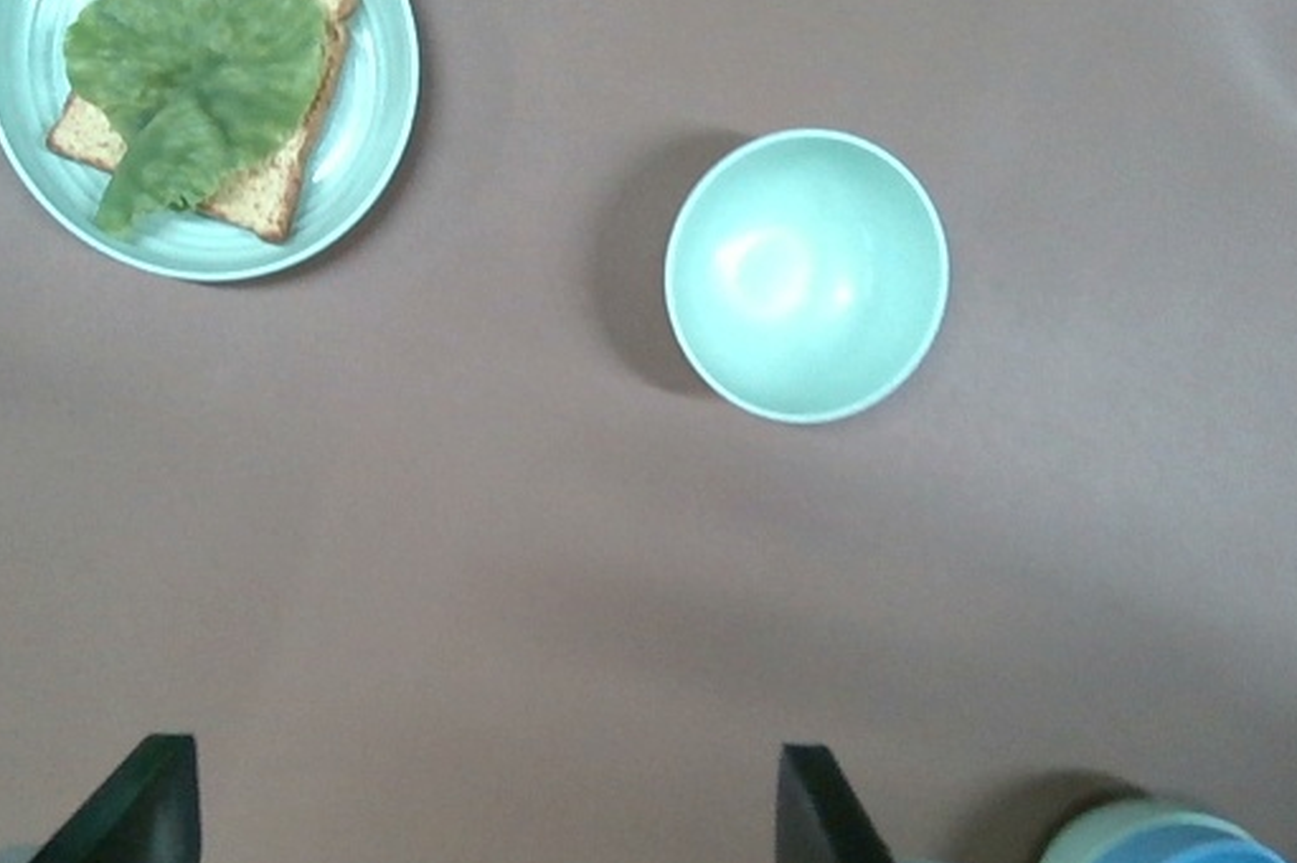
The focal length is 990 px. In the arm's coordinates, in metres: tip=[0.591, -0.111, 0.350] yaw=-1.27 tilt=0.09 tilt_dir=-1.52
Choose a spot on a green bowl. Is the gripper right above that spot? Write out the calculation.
Green bowl: at (805, 250)
Spot straight below the gripper: (476, 471)
Error right in the image ≈ 0.169 m
Error up in the image ≈ 0.111 m
Image right, in the arm's axes = (cos(yaw), sin(yaw)) = (cos(-1.27), sin(-1.27)) = (0.296, -0.955)
Image up, in the arm's axes = (-sin(yaw), cos(yaw)) = (0.955, 0.296)
Move = error right * image right + error up * image up = 0.169 * (0.296, -0.955) + 0.111 * (0.955, 0.296) = (0.156, -0.129) m
Target = tip + move = (0.591, -0.111) + (0.156, -0.129) = (0.747, -0.240) m
Length of the move = sqrt(0.156^2 + (-0.129)^2) = 0.202 m
Lined up (within 0.02 m)? 0.202 >= 0.02, so no
